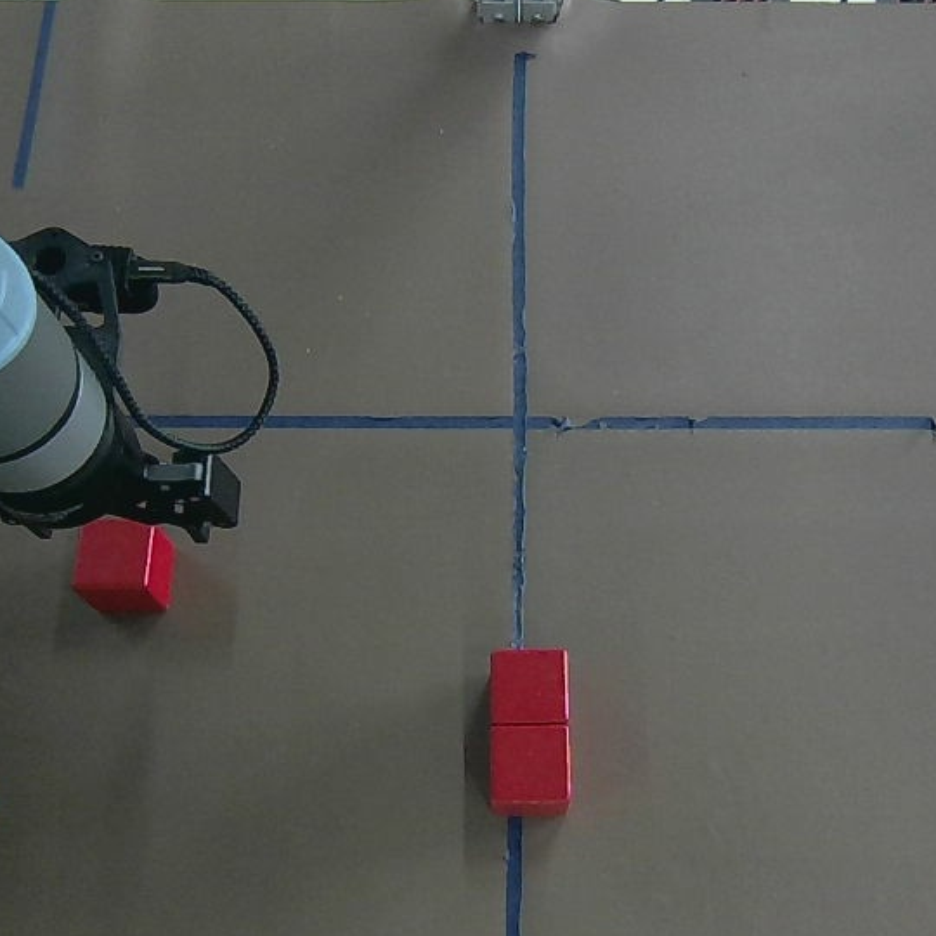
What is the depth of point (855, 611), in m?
0.850
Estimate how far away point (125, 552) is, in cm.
80.0
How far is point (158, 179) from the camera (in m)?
0.972
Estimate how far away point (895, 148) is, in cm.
98.6
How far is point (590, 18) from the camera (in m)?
1.028
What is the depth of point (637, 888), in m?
0.780
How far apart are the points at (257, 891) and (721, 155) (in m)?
0.667
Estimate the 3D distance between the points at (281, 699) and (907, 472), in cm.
47.7
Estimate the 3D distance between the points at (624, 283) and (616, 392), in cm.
9.8
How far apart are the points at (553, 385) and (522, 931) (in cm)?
39.4
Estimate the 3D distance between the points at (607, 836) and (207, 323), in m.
0.489
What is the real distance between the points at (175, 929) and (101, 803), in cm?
9.8
